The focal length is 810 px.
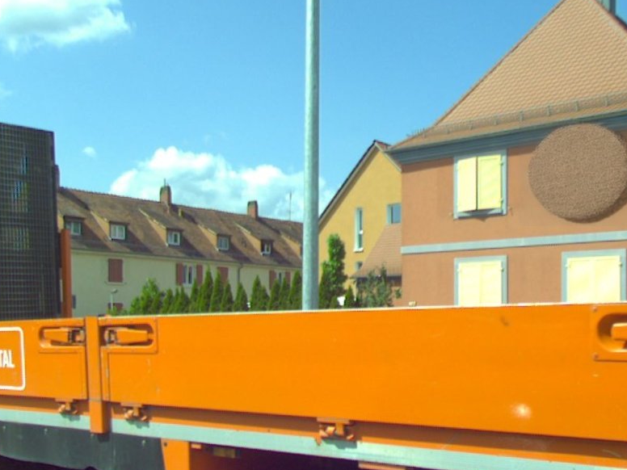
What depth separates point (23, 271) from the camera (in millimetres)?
6789

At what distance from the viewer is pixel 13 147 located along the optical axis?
6.80m

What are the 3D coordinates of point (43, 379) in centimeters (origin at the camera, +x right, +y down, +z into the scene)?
(-105, 54, 301)

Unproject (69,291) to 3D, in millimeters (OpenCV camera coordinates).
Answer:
(-2176, 496, 7017)

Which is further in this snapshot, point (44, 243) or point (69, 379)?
point (44, 243)

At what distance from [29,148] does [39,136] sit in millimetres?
154

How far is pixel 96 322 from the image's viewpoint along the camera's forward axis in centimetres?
286

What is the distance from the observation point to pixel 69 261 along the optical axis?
7048mm

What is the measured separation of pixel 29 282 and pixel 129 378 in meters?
4.48

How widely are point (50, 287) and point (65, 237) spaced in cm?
46

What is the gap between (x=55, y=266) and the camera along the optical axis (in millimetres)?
7019

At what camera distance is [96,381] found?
9.25ft

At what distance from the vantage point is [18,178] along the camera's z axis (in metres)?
6.82

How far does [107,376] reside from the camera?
9.22ft

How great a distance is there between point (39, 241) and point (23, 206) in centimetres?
33

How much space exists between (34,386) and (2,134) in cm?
422

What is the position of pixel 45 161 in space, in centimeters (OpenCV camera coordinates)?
(-239, -63, 710)

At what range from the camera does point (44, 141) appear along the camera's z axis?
7.07 metres

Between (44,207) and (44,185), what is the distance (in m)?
0.19
